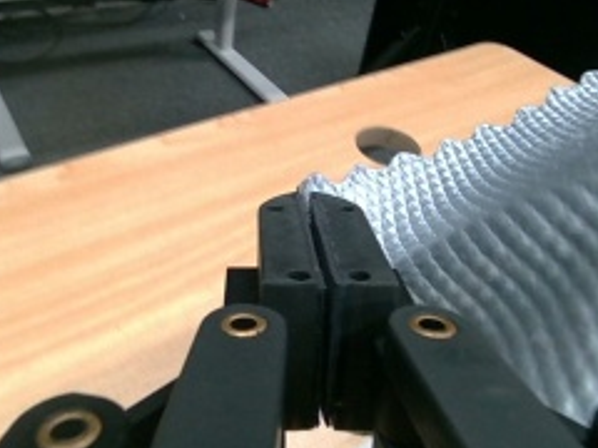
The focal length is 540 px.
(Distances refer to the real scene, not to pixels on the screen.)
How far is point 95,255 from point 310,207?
20.5cm

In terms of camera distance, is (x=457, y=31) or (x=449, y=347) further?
(x=457, y=31)

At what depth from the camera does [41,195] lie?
30.8 cm

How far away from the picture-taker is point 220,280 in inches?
11.38

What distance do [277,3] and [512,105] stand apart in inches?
72.47

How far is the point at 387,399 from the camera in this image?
0.08 metres

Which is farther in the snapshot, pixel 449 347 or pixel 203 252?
pixel 203 252

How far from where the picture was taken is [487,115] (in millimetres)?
462

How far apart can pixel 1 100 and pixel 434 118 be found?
4.117 ft

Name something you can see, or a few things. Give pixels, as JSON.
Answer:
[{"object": "waffle-patterned cloth", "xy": [581, 235]}]

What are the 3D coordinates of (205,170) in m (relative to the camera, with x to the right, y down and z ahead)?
(-0.062, -0.035, 0.350)

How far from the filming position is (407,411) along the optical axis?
2.65 inches

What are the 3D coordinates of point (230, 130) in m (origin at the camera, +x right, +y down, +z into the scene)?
(-0.050, -0.068, 0.387)

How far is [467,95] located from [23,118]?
1214mm

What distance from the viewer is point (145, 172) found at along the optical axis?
33.9 cm

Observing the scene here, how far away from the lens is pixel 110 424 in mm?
56

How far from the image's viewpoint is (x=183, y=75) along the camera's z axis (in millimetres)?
1601

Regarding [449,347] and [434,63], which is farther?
[434,63]
